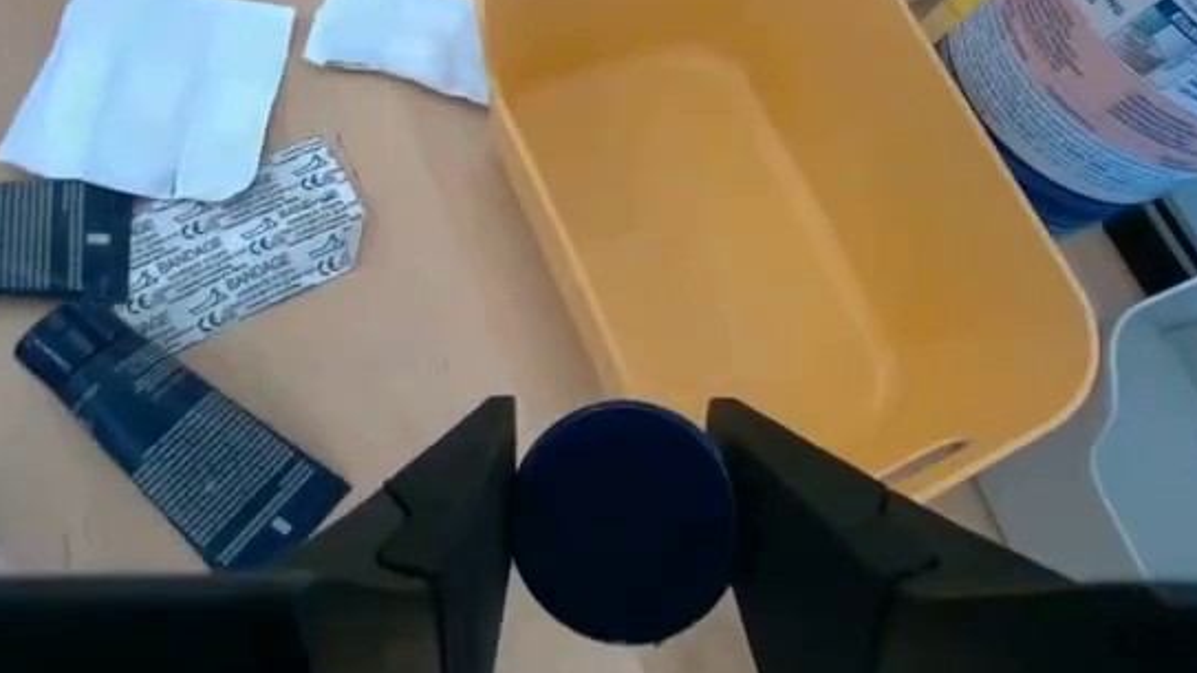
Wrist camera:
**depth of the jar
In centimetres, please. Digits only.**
20.3

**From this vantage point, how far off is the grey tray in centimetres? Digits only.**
30.9

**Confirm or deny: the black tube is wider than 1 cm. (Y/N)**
Y

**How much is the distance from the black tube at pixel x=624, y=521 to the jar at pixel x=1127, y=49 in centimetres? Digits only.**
21.9

